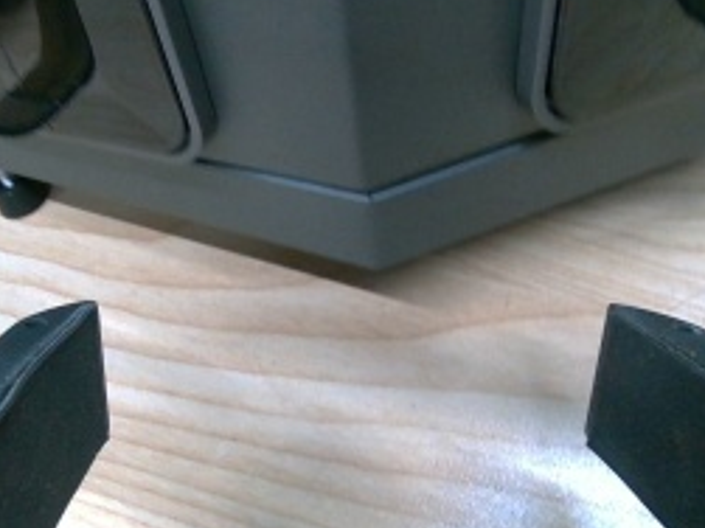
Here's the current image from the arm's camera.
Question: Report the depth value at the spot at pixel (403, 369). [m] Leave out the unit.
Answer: 0.136

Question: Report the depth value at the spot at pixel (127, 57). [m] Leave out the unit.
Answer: 0.105

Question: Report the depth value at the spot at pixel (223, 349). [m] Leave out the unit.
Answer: 0.145

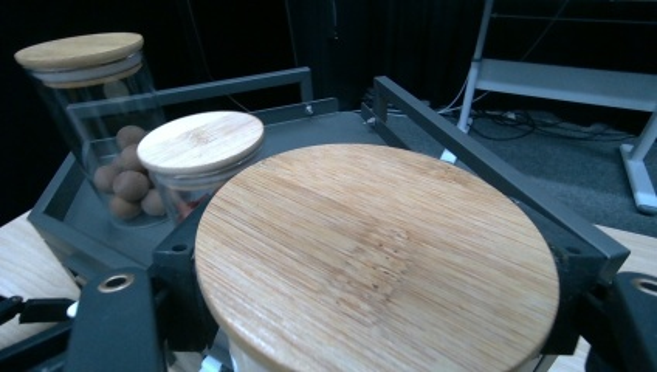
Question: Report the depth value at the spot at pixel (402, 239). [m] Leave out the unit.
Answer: 0.066

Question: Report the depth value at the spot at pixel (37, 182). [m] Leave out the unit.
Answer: 1.063

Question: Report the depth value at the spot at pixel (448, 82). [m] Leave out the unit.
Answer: 1.877

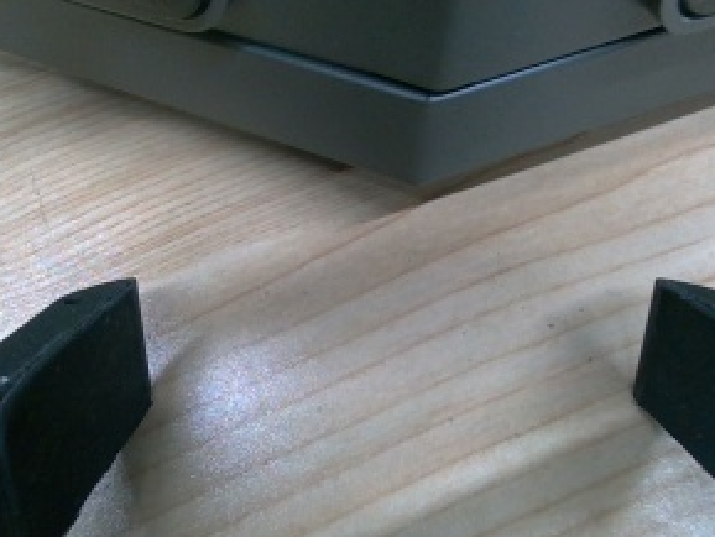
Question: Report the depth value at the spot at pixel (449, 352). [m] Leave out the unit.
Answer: 0.131

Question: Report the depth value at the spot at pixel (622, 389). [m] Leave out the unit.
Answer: 0.136

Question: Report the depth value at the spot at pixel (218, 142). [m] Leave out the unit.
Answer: 0.157

